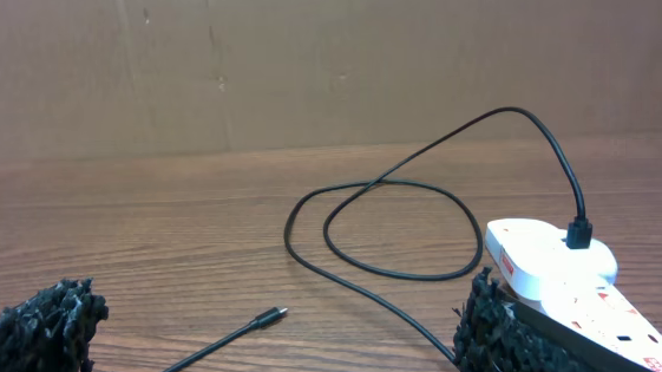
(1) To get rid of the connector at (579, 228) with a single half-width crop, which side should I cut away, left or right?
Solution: Right
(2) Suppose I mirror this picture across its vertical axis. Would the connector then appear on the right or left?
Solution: Left
